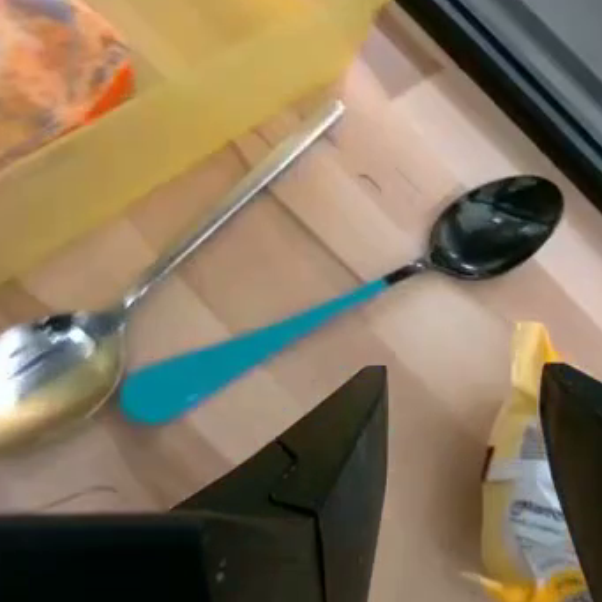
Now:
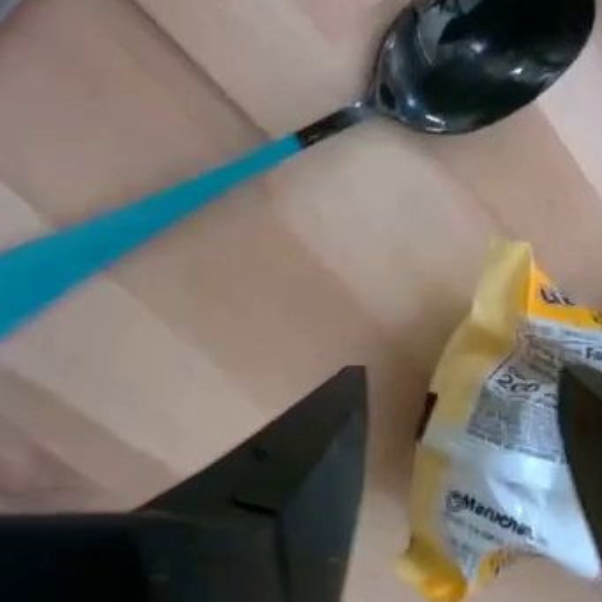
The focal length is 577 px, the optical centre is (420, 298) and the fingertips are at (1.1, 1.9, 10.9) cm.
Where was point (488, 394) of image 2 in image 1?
[531, 430]
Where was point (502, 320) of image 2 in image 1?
[533, 378]
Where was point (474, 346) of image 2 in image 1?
[516, 410]
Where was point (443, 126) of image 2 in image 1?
[476, 273]
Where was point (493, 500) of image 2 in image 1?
[545, 500]
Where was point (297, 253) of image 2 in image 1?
[385, 357]
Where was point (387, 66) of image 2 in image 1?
[438, 237]
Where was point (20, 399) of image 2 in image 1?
[198, 450]
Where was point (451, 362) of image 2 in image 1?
[501, 424]
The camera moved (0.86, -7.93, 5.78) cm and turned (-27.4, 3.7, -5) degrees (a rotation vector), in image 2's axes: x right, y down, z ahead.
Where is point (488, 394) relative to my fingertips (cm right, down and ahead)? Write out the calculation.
Match in image 1: (531, 430)
Lens distortion: small
Corrected for the turn = (531, 430) rotated by (27.4, -3.7, 5) degrees = (493, 157)
Shift in y = 157 - 394 = -237 px
Pixels from centre = 157 - 298 = -141 px
Depth = (focal length * move down - pixels from centre * move ahead) / shift = (577 * (-7.93) - (-141) * 5.78) / (-237) = (-4575.61 - (-814.98)) / (-237) = -3760.63 / (-237) = 15.9 cm
Right of the camera = (x - centre x) * depth / focal length = (488 - 420) * 15.9 / 577 = 1.9 cm
Down from the camera = (y - centre y) * depth / focal length = (394 - 298) * 15.9 / 577 = 2.6 cm
Offset = (right, down, depth) - fingertips = (1.9, 2.6, 15.9) - (1.1, 1.9, 10.9) = (0.8, 0.7, 5.0) cm
Between the fingers? no
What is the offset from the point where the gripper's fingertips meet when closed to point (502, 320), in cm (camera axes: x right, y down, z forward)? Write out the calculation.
Match in image 1: (533, 378)
Lens distortion: small
Corrected for the turn = (533, 378) rotated by (27.4, -3.7, 5) degrees = (503, 103)
Shift in y = 103 - 320 = -217 px
Pixels from centre = 103 - 298 = -195 px
Depth = (focal length * move down - pixels from centre * move ahead) / shift = (577 * (-7.93) - (-195) * 5.78) / (-217) = (-4575.61 - (-1127.1)) / (-217) = -3448.51 / (-217) = 15.9 cm
Right of the camera = (x - centre x) * depth / focal length = (502 - 420) * 15.9 / 577 = 2.3 cm
Down from the camera = (y - centre y) * depth / focal length = (320 - 298) * 15.9 / 577 = 0.6 cm
Offset = (right, down, depth) - fingertips = (2.3, 0.6, 15.9) - (1.1, 1.9, 10.9) = (1.2, -1.3, 5.0) cm
Between the fingers? no
